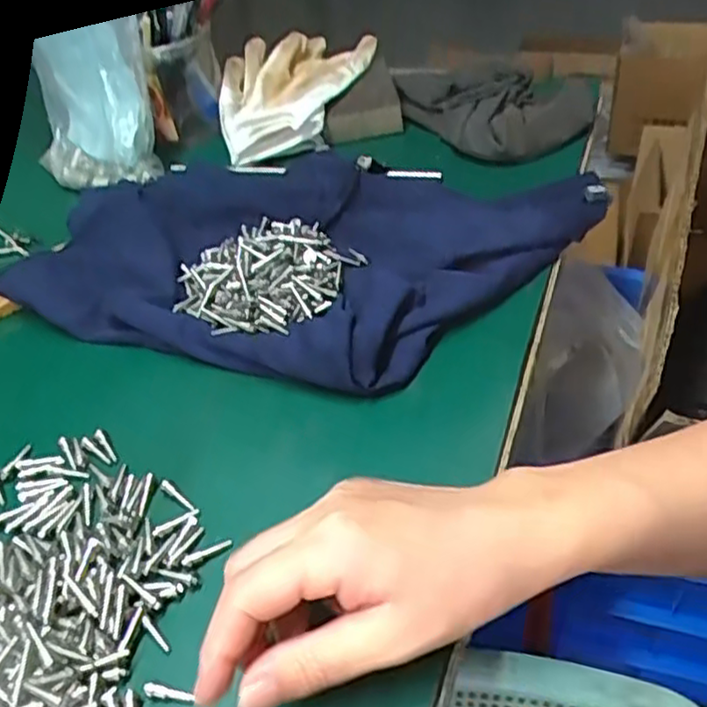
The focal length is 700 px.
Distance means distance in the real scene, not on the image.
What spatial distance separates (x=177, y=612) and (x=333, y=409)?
0.14 meters

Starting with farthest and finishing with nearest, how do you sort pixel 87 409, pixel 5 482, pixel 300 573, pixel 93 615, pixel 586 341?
pixel 586 341, pixel 87 409, pixel 5 482, pixel 93 615, pixel 300 573

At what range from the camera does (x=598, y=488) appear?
28.6 centimetres

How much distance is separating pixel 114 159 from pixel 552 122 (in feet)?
1.18

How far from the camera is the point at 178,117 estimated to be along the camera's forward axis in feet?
2.08

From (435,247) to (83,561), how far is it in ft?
0.88

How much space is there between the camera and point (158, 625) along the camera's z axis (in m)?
0.31

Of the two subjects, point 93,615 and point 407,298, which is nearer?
point 93,615

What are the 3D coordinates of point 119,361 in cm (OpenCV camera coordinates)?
(-14.8, 0.5, 44.6)

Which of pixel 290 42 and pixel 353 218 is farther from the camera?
pixel 290 42

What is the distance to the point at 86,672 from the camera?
291 millimetres

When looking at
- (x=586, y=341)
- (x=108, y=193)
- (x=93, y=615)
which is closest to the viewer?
(x=93, y=615)

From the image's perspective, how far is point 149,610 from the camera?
31.4cm

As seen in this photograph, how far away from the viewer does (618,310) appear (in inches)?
24.01

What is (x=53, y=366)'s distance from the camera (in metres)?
0.46

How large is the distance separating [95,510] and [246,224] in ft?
0.80

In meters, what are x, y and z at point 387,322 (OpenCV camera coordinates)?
(0.020, -0.018, 0.407)

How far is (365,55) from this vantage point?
0.65 meters

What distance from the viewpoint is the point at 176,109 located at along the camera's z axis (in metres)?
0.63

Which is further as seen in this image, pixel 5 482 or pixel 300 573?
pixel 5 482

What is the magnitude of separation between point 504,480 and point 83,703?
0.19 metres

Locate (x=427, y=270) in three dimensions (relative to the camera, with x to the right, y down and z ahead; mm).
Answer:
(45, -50, 426)

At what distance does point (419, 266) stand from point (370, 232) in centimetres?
5.8
